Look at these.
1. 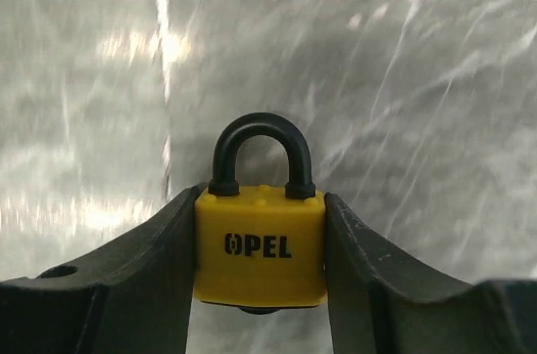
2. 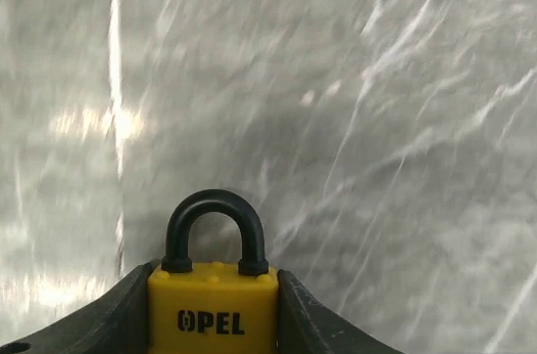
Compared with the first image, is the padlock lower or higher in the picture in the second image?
Lower
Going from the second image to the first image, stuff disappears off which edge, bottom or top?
Top
